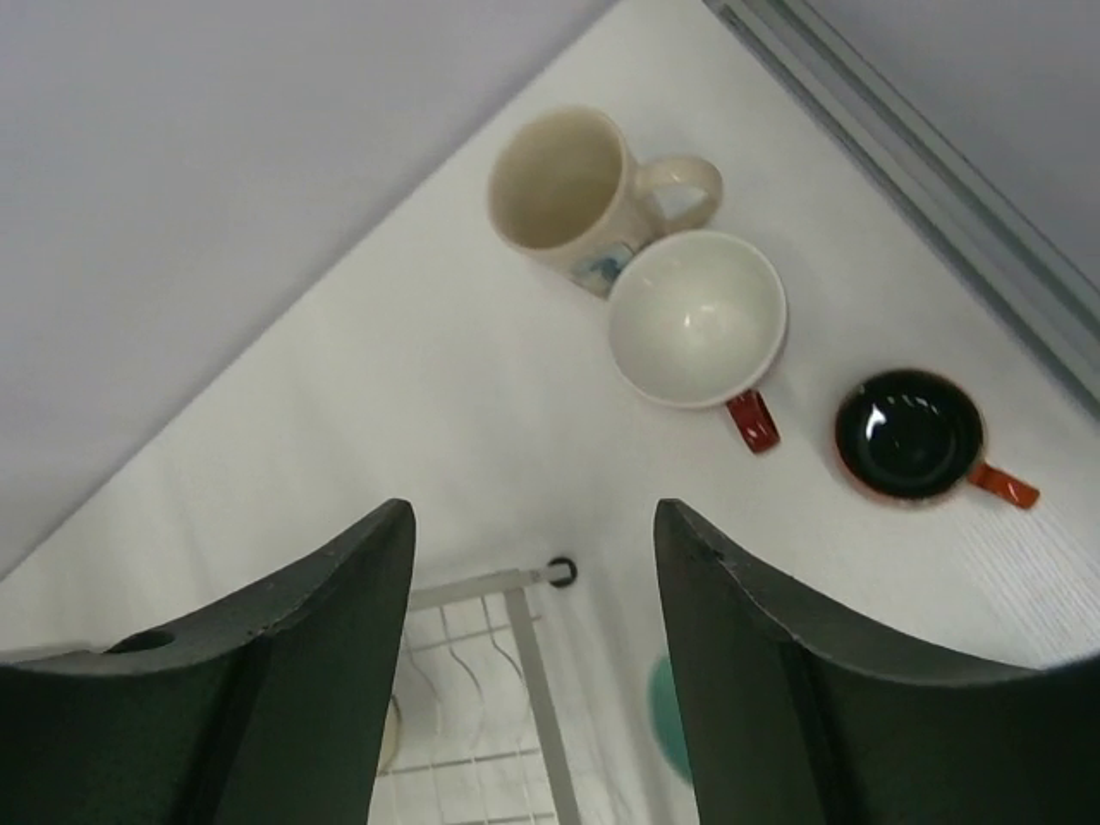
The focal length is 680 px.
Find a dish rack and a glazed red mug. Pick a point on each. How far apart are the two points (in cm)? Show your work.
Dish rack: pixel (478, 760), depth ≈ 51.2 cm
Glazed red mug: pixel (696, 334), depth ≈ 48.1 cm
Gap in the image plane ≈ 35.9 cm
Depth gap = 51.2 - 48.1 = 3.1 cm
Straight-line distance = √(gap in the image plane² + depth gap²) = √(35.9² + 3.1²) = 36.0 cm
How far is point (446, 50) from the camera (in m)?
0.542
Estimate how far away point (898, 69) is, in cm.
43.9
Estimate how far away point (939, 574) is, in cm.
39.7
